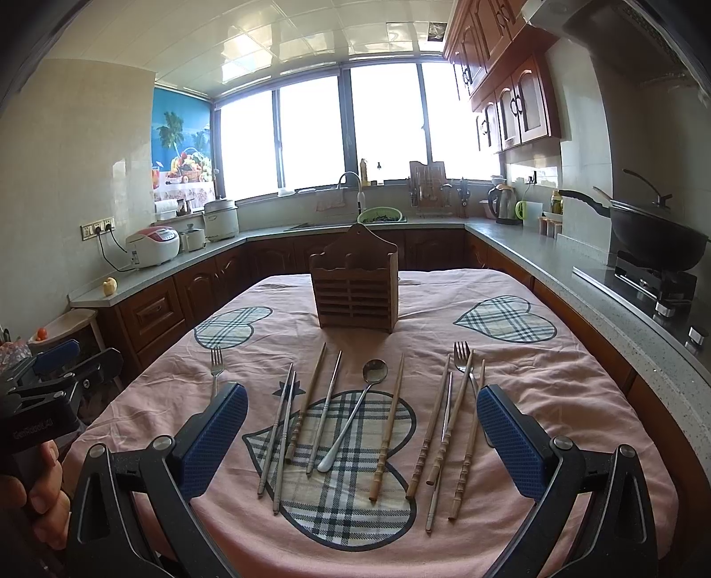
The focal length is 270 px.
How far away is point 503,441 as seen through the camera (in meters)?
0.078

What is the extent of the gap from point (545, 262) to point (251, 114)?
8.831ft

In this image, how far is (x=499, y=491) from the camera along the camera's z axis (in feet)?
0.590

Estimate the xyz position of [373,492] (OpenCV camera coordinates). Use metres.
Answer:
(0.012, 0.168, 0.203)

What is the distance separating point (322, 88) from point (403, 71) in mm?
732

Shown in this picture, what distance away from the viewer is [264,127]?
80.82 inches

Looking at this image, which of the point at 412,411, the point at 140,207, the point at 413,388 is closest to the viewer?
the point at 412,411

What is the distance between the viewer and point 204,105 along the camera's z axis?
70.78 inches

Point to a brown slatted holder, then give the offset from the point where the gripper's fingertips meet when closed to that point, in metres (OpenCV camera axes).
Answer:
[356,296], offset (-0.009, -0.051, 0.345)

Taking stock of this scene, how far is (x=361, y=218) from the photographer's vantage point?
1859 millimetres

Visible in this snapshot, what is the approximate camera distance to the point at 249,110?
1989mm

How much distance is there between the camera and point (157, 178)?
4.897ft

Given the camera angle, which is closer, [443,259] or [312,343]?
[312,343]

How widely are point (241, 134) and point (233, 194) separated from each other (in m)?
0.627

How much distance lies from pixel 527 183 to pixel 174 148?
9.028ft

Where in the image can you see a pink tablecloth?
(445, 311)

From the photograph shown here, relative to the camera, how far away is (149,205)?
136.0 centimetres

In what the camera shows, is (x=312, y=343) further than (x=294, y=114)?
No

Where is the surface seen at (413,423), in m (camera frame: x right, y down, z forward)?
(0.059, 0.133, 0.282)
